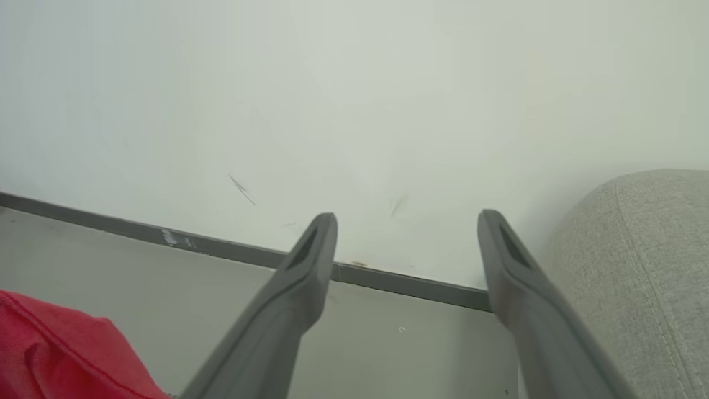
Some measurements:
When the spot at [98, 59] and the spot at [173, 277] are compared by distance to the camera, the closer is the spot at [98, 59].
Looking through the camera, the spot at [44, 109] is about 60.8 cm away.
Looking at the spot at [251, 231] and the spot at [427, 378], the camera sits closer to the spot at [427, 378].
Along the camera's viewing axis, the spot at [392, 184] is 46.1 cm out.
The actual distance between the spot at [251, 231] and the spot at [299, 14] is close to 37.1 cm.
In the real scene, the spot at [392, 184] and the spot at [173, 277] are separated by 44.2 cm, point to point.
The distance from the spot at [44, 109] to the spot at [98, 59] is 19.3 cm.
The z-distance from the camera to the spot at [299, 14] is 37.3 cm.
